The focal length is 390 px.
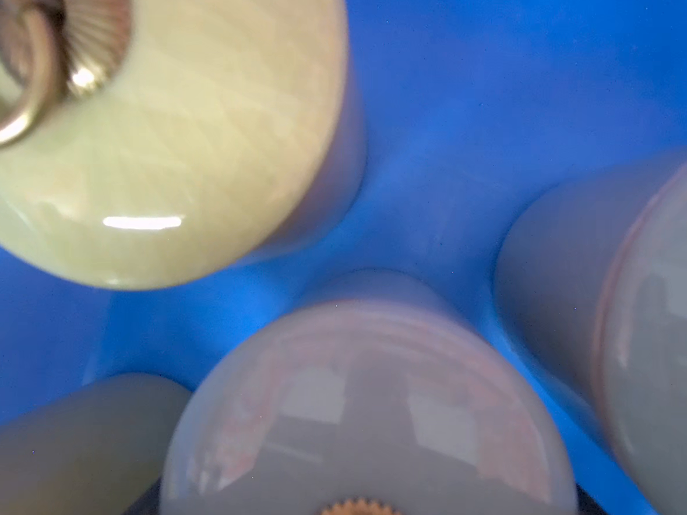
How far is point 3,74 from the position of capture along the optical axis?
7.1cm

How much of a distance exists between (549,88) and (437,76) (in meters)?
0.043

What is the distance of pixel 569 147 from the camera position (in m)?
0.145

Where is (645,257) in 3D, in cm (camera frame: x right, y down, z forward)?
(5.1, 0.0, 6.3)

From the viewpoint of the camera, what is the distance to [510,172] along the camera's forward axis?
0.148 metres

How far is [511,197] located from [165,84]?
0.407 feet

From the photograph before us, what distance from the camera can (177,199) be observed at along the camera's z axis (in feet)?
0.236

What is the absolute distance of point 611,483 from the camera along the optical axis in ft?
0.486

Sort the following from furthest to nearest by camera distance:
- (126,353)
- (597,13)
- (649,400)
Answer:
(126,353) > (597,13) > (649,400)

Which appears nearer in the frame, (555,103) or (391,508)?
(391,508)

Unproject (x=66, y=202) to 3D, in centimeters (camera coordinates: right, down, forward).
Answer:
(-4.9, -0.9, 7.4)

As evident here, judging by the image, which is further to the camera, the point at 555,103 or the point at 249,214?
the point at 555,103

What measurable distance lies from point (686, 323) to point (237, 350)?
7.7cm

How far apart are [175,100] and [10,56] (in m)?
0.025

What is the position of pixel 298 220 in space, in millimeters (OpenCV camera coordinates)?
(-10, -7, 88)

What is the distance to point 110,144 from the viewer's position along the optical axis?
2.83 inches

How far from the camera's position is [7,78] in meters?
0.071

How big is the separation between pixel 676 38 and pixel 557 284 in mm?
121

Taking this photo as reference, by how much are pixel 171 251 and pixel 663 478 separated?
0.094 meters

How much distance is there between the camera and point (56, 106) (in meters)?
0.069

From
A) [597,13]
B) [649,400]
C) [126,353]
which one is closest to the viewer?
[649,400]

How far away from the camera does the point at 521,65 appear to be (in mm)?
146

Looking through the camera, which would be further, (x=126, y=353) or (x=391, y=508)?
(x=126, y=353)
